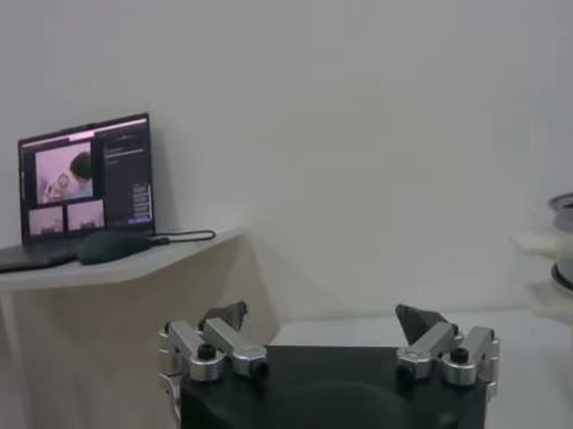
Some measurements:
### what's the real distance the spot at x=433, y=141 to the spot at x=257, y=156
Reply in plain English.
Roughly 13 inches in a straight line.

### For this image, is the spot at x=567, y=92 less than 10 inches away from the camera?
no

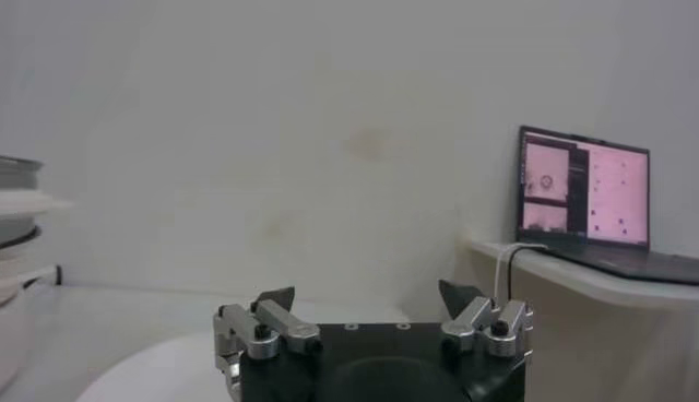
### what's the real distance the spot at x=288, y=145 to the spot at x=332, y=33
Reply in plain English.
Roughly 9 inches in a straight line.

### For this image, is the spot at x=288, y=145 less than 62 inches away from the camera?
yes

